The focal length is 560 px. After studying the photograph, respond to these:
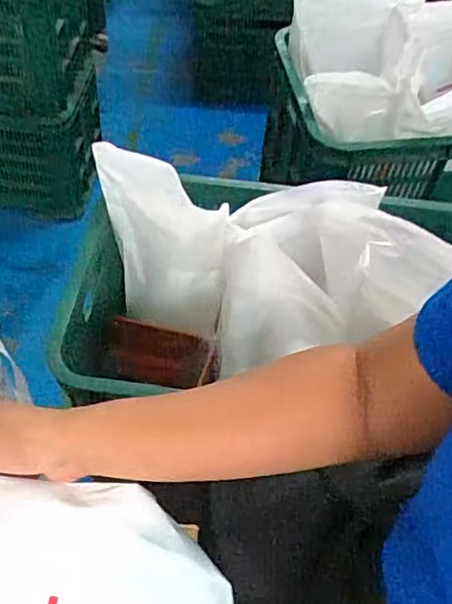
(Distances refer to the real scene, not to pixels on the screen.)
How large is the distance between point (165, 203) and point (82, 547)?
1.407 ft

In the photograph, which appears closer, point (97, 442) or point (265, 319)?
point (97, 442)

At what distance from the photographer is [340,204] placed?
738 millimetres

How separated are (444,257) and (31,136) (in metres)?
1.15

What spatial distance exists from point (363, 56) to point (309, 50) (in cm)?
12.2

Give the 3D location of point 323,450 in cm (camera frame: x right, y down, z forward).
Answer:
(6.8, 10.5, 39.0)

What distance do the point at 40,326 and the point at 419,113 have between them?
1085 millimetres

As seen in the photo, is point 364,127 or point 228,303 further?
point 364,127

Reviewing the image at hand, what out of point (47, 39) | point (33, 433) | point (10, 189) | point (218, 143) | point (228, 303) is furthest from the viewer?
point (218, 143)

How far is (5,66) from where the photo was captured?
4.370ft

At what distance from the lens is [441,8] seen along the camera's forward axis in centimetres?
102.8

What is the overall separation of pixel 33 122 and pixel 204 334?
36.50 inches

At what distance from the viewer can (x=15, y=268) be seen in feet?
4.89

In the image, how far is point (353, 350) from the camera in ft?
1.30

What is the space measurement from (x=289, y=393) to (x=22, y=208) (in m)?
1.37

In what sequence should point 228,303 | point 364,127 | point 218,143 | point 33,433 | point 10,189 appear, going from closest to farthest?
point 33,433 < point 228,303 < point 364,127 < point 10,189 < point 218,143

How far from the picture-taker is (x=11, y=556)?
0.35m

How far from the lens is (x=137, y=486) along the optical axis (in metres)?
0.39

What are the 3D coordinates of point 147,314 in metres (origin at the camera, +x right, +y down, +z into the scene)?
(-0.114, 0.021, 0.811)

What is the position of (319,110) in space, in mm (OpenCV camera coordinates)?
(138, -285, 916)

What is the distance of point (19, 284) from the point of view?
59.03 inches

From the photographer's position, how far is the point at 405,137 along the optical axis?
90.6 centimetres

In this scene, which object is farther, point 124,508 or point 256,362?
point 256,362
